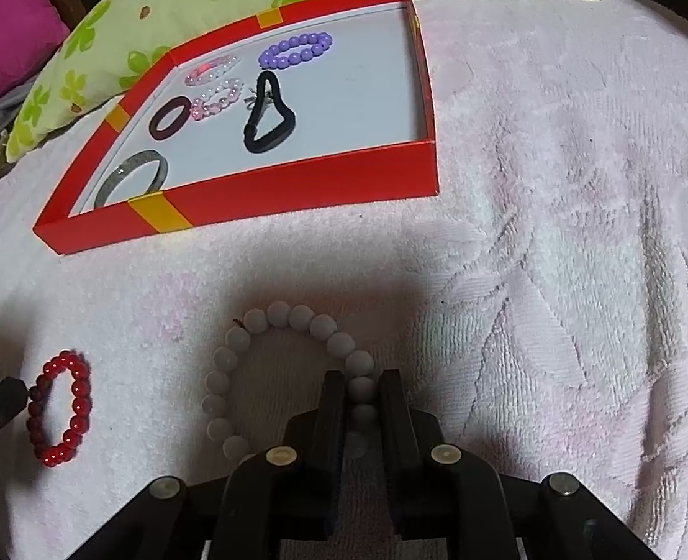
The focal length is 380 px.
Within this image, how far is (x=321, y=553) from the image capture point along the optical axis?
99 millimetres

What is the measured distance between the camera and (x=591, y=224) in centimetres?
13.6

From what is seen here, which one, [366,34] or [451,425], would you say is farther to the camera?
[366,34]

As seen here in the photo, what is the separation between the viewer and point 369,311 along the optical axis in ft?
0.455

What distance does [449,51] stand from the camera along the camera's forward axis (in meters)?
0.236

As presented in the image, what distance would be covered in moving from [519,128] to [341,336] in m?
0.144

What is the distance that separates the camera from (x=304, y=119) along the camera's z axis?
212 mm

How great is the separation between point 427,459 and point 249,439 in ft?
0.239

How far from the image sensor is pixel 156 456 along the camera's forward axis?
13.0 centimetres

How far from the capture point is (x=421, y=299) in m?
0.136

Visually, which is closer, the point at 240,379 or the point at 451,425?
the point at 451,425

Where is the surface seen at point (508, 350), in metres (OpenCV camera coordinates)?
(0.054, 0.023, 0.117)

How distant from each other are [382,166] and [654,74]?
0.820 ft

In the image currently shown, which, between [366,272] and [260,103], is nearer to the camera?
[366,272]

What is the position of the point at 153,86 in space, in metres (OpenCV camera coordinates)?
(-0.199, -0.200, 0.324)

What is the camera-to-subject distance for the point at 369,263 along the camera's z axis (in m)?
0.150

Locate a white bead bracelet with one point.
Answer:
[249,328]

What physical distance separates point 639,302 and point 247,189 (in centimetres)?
16.9
